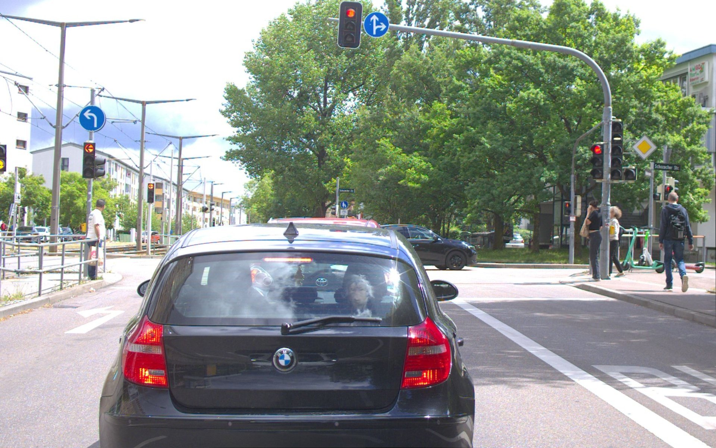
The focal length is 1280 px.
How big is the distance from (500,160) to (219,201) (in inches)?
587

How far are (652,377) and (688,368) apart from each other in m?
0.95

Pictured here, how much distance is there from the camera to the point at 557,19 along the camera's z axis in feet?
211

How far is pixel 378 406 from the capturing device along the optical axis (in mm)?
5338

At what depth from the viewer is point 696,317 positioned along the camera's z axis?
19.1 meters

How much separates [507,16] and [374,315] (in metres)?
64.9

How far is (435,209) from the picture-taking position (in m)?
68.7

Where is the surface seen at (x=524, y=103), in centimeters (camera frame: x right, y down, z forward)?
(742, -504, 5606)

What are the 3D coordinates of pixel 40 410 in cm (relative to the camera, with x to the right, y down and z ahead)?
(-236, 142, 958)

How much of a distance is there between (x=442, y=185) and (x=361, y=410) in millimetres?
62089

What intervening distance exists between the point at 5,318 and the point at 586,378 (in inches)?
339

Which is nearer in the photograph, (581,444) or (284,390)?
(284,390)

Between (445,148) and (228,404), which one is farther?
(445,148)

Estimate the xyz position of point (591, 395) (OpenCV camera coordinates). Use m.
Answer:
(2.00, 1.48, 10.84)

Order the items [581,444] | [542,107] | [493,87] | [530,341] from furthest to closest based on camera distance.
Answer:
1. [493,87]
2. [542,107]
3. [530,341]
4. [581,444]

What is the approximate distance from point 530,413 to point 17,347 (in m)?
6.59

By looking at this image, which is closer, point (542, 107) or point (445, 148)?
point (542, 107)

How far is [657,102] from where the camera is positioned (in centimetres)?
5688

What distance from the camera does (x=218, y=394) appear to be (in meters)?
5.39

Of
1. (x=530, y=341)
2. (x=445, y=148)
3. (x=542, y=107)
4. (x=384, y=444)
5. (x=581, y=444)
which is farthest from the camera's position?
(x=445, y=148)

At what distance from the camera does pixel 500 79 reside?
201 feet

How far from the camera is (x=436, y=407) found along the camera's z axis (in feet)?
17.7

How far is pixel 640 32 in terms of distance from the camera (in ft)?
183
